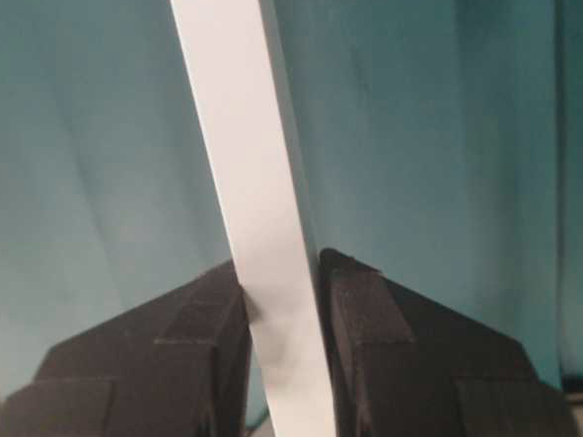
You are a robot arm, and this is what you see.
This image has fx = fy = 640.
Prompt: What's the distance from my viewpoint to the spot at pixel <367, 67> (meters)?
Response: 0.413 meters

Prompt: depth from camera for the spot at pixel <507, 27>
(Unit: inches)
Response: 15.6 inches

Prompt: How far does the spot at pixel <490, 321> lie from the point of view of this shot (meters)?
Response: 0.483 meters

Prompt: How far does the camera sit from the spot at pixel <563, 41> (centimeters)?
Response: 39.8 centimeters

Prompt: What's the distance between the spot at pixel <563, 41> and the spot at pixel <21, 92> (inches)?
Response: 13.9 inches

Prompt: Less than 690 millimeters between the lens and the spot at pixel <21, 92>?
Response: yes

